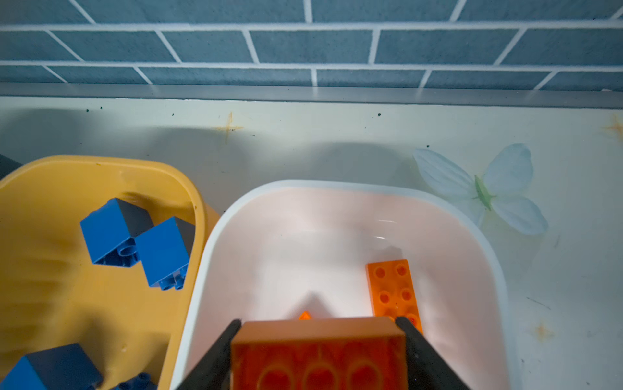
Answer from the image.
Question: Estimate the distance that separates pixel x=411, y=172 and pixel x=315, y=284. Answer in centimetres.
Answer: 13.0 cm.

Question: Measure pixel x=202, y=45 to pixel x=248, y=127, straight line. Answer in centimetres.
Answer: 9.3 cm.

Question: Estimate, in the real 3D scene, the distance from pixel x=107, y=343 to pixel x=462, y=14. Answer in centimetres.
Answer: 38.8 cm.

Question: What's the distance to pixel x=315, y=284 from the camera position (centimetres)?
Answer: 17.6 cm.

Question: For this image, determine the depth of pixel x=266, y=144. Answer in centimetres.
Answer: 22.5 cm.

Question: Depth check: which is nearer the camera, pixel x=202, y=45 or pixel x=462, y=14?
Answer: Pixel x=462, y=14.

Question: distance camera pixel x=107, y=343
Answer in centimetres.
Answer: 17.5 cm.

